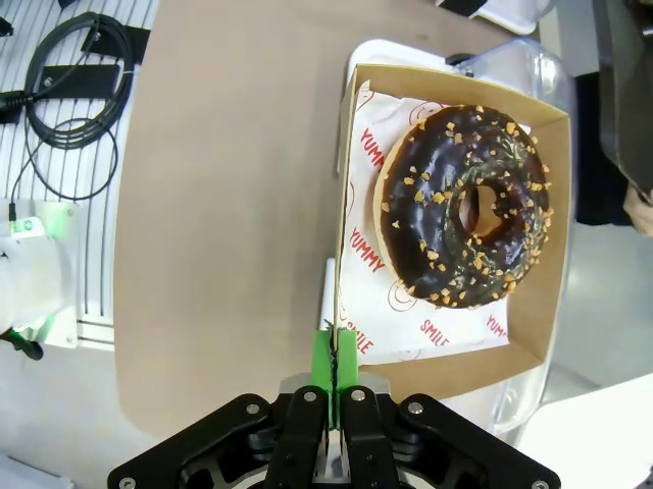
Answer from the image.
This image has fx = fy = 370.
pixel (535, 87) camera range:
30.1 cm
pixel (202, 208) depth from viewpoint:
40.6 cm
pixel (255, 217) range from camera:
42.3 cm
